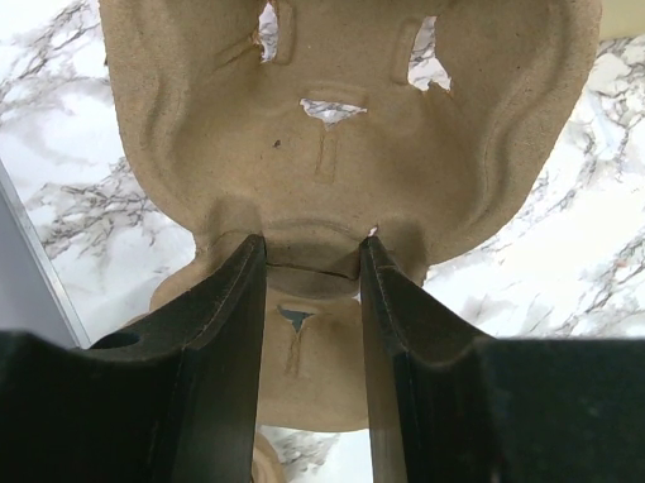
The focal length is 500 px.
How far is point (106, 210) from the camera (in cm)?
44.7
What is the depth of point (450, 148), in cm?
13.9
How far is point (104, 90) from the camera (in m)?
0.448
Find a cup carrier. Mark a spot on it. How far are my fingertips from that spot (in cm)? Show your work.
Where the fingertips would meet: pixel (314, 248), depth ≈ 14.9 cm
Cup carrier: pixel (345, 67), depth ≈ 15.0 cm
Ahead = object depth - fingertip depth = 15.0 - 14.9 = 0.1 cm
Right of the fingertips ≈ 0.9 cm
Down from the fingertips ≈ -5.4 cm
Total distance = √(ahead² + right² + down²) = √(0.1² + 0.9² + (-5.4)²) = 5.5 cm
